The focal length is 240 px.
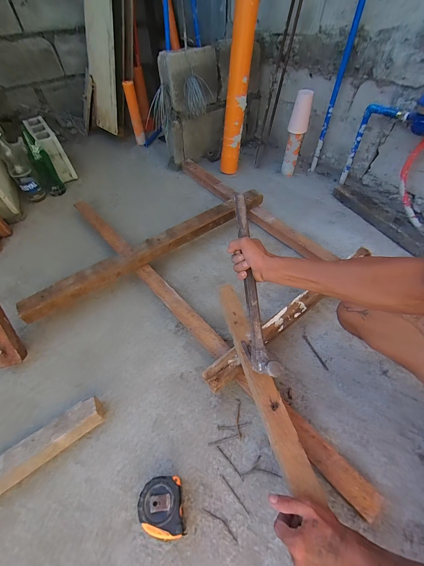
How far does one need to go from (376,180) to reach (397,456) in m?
0.974

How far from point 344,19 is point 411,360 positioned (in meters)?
1.154

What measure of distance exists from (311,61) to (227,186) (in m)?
0.586

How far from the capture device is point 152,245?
30.79 inches

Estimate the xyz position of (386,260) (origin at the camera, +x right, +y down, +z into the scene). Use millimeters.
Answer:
(263, -35, 360)

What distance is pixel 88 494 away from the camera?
1.546 feet

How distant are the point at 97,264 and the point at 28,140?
741mm

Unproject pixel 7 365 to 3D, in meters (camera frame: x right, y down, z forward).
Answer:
(-0.520, 0.210, 0.608)

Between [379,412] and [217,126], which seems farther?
[217,126]

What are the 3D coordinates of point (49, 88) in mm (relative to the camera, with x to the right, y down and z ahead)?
(-1169, -1398, 1714)

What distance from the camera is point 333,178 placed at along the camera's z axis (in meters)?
1.113

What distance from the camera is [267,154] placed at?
4.286ft

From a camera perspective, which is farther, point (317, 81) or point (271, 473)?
point (317, 81)

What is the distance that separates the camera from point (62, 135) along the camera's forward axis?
1.558 metres

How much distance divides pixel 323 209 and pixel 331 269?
0.750m

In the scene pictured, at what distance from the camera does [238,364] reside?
0.544 meters

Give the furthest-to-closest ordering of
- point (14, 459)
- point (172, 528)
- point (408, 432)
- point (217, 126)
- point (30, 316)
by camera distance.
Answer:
point (217, 126) → point (30, 316) → point (408, 432) → point (14, 459) → point (172, 528)

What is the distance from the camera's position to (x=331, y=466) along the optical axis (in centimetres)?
44.8

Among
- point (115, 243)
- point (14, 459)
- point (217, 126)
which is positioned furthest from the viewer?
point (217, 126)

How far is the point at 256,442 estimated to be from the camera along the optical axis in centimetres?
51.4

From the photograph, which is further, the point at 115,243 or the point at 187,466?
the point at 115,243

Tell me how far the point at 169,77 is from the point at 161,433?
127.3 centimetres

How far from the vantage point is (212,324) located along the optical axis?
2.284ft
